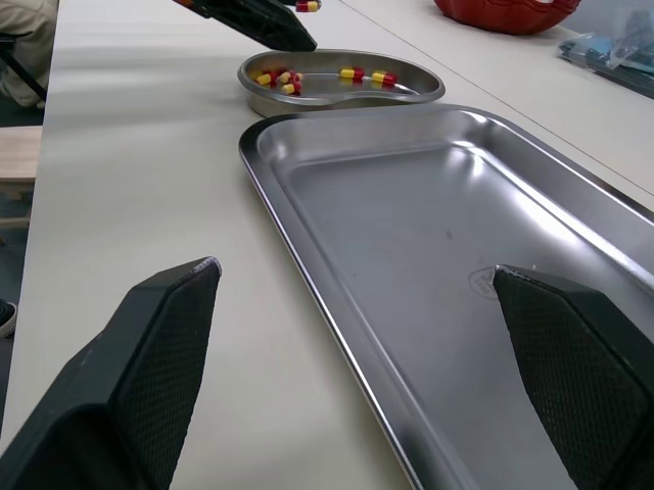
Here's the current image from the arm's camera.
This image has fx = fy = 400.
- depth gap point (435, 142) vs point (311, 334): 13.4 centimetres
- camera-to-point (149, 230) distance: 20.4 centimetres
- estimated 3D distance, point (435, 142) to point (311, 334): 20.1 centimetres
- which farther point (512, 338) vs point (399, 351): point (399, 351)
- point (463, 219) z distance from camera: 24.4 centimetres
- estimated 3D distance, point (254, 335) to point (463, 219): 15.1 centimetres
